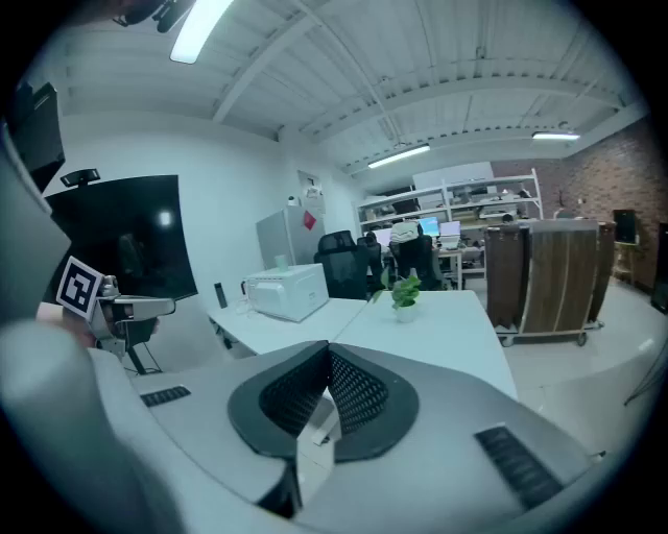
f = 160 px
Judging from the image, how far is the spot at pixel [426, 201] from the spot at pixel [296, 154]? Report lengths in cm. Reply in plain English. Roughly 428 centimetres.
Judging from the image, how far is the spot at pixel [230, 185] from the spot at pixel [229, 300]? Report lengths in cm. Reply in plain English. Roughly 117 centimetres.
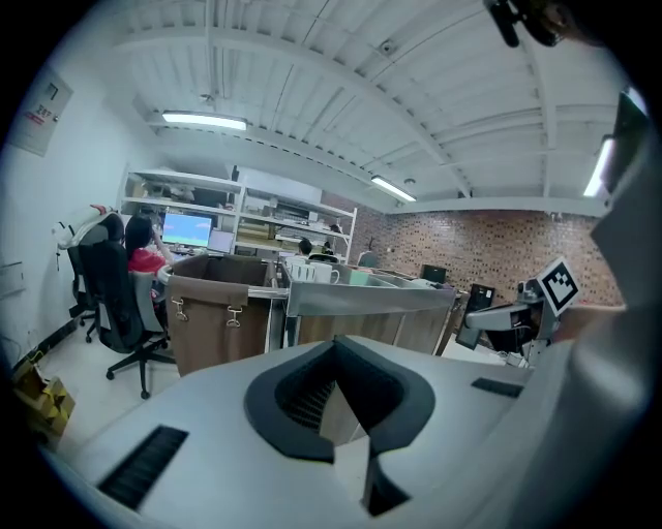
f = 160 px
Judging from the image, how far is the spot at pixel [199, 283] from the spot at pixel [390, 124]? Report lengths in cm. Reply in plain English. Roughly 245 centimetres.
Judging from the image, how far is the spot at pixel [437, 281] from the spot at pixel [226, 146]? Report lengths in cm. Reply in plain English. Roughly 456 centimetres.
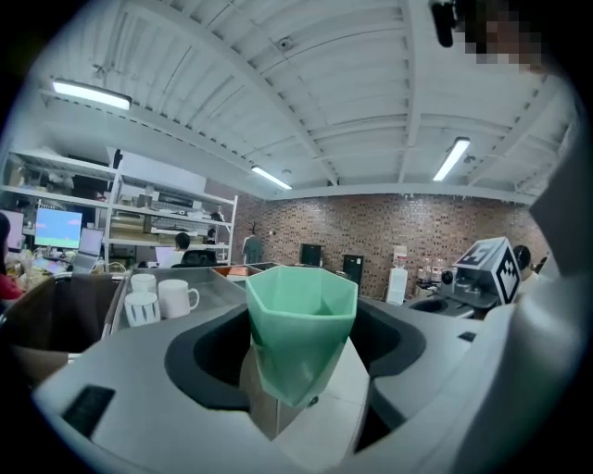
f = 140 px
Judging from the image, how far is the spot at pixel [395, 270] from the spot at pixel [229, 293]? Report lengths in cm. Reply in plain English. Roughly 283 centimetres.
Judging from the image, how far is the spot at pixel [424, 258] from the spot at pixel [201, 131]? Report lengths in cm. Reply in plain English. Roughly 479 centimetres.
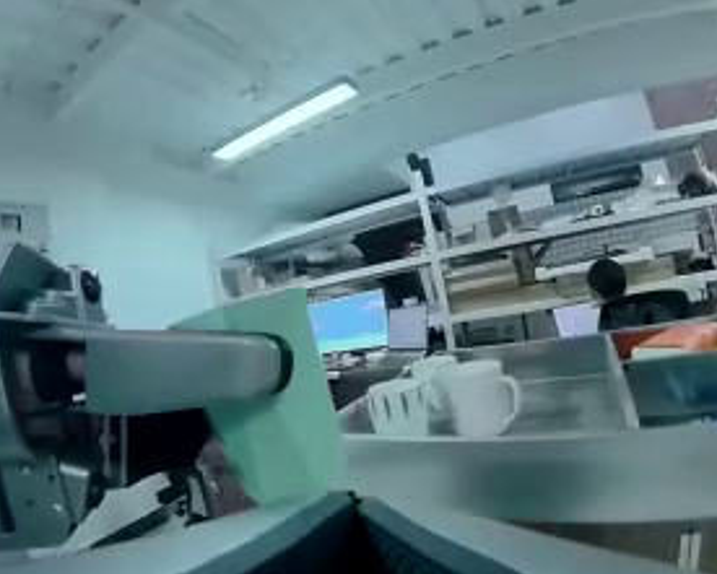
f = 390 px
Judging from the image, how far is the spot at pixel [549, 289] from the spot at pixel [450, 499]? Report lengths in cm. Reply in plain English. Roughly 216 centimetres.
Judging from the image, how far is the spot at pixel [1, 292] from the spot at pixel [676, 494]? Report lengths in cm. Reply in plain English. Roughly 43 centimetres.
